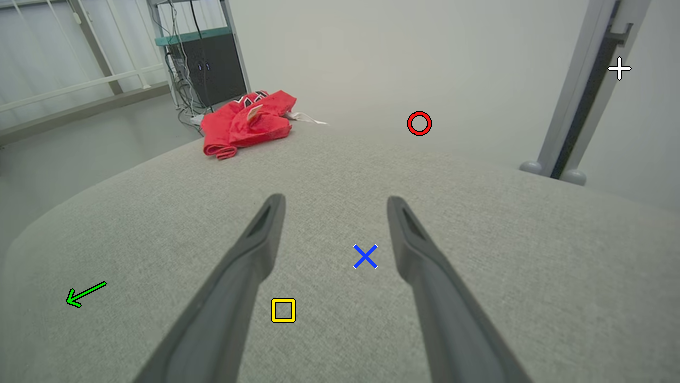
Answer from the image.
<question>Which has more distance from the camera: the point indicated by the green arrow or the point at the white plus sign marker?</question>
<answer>point at the white plus sign marker</answer>
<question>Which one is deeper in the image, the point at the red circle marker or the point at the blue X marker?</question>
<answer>point at the red circle marker</answer>
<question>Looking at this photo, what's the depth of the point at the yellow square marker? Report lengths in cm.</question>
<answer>18.1</answer>
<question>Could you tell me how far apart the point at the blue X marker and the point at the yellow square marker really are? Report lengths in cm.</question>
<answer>7.4</answer>
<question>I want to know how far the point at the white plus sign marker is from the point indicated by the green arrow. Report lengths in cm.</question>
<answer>77.8</answer>
